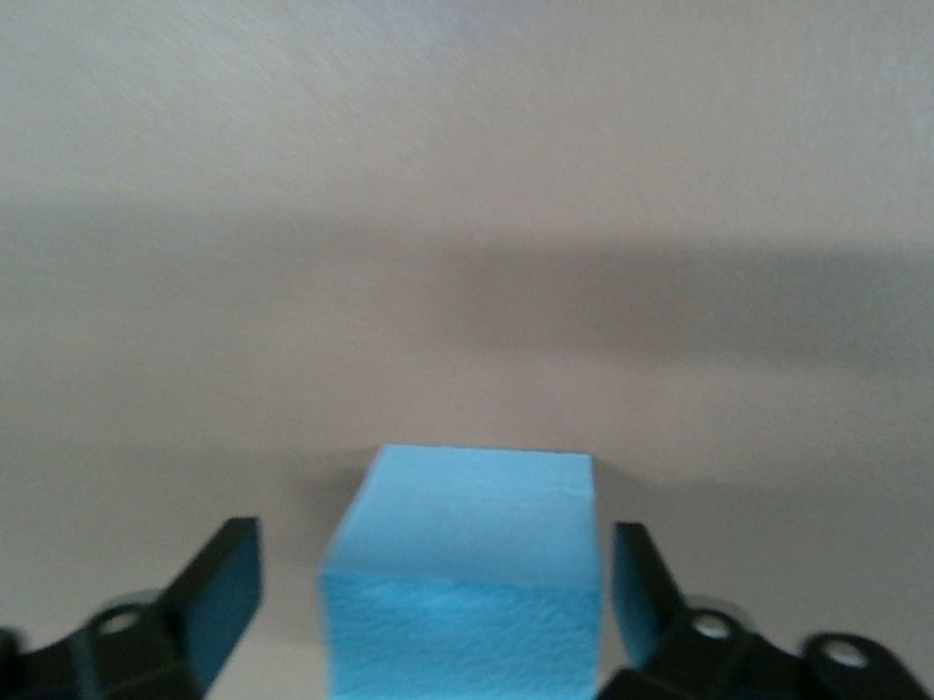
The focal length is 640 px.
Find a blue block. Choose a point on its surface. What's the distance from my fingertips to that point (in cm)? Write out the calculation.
Where the fingertips would meet: pixel (442, 539), depth ≈ 16.4 cm
Blue block: pixel (459, 577), depth ≈ 13.0 cm
Forward = object depth - fingertip depth = 13.0 - 16.4 = -3.4 cm
Right of the fingertips ≈ 0.6 cm
Down from the fingertips ≈ -0.4 cm
Distance = sqrt(forward^2 + right^2 + down^2) = sqrt((-3.4)^2 + 0.6^2 + (-0.4)^2) = 3.5 cm
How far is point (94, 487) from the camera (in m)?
0.192
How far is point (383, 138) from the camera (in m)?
0.163
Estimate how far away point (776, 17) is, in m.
0.150
